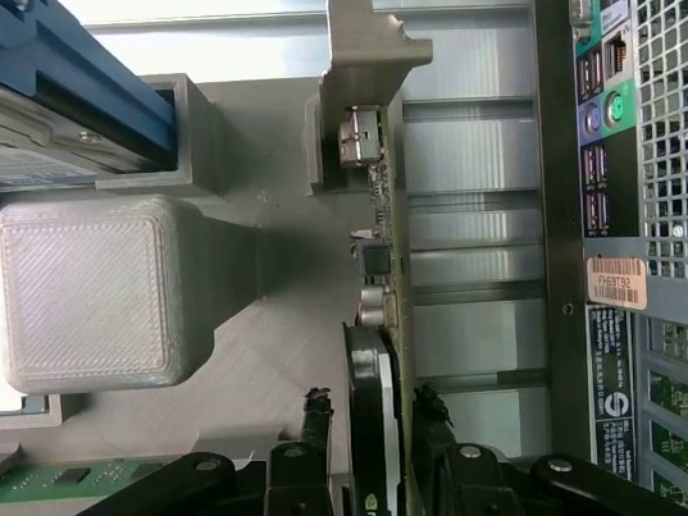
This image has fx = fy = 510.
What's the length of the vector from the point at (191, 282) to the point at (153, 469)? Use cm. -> 15.8 centimetres
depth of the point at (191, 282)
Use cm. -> 7.6 centimetres
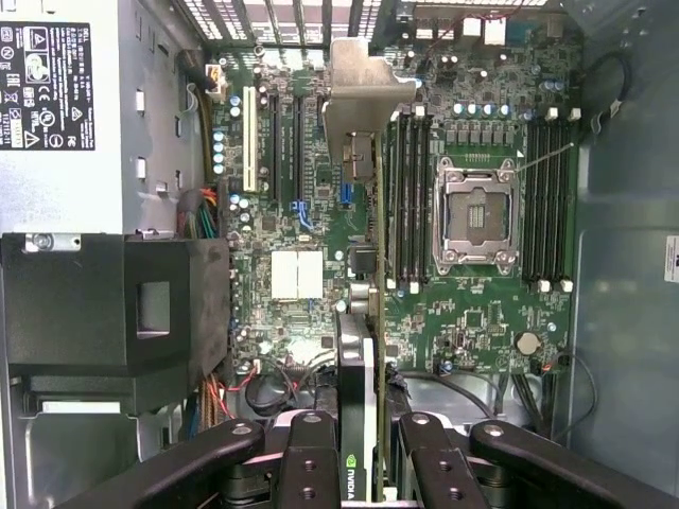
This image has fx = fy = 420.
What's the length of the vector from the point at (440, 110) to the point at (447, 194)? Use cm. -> 7.3 centimetres
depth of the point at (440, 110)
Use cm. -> 36.2 centimetres
